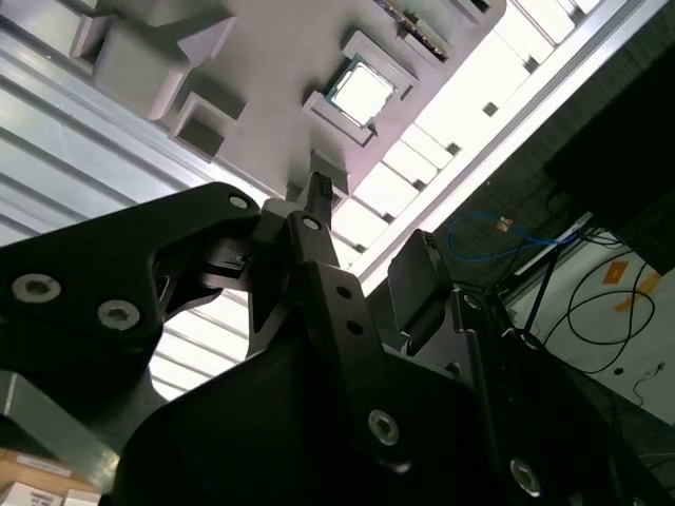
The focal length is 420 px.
Do you think the surface at <136, 338> or the surface at <602, 132> is closer to the camera? Tell me briefly. Answer: The surface at <136, 338> is nearer.
How far is the cpu located at <364, 89> from me, looking through this camera? Tell me briefly. Answer: 11.4 inches, roughly.
Now find how far the surface at <186, 124> is from the cpu located at <364, 89>. Tell me briefly. Answer: I'd say 5.0 inches.
The surface at <636, 439> is how far from the camera? Tell me briefly. Answer: 75.9 inches from the camera.
i need the depth for the surface at <222, 450>
Tell me briefly. Answer: It's 2.3 inches away.
What is the distance between the camera and the surface at <165, 61>? Tell me briefly. Answer: About 6.3 inches.
